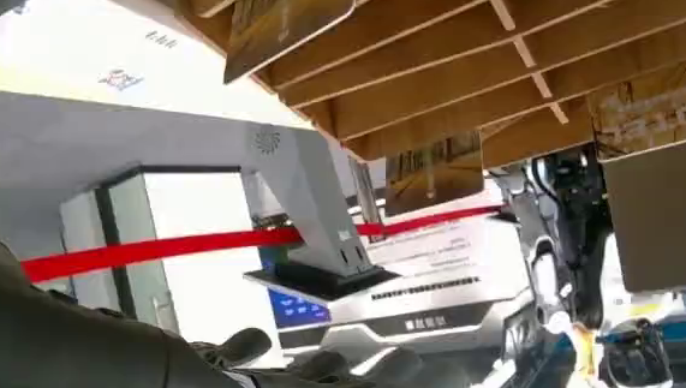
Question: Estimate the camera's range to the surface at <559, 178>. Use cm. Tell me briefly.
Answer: 208.1 cm or so.

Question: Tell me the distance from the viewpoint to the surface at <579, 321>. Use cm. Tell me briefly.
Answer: About 201.2 cm from the camera.

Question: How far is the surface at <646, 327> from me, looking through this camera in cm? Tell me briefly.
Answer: It's about 198.0 cm away.

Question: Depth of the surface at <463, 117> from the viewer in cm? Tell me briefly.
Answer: Around 26.2 cm.

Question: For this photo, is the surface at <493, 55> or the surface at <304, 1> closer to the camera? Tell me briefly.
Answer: The surface at <304, 1> is nearer the lens.

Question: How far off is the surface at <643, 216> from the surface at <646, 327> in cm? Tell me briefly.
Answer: ~198.4 cm

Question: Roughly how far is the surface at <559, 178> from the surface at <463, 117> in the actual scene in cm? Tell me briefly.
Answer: About 198.5 cm apart.

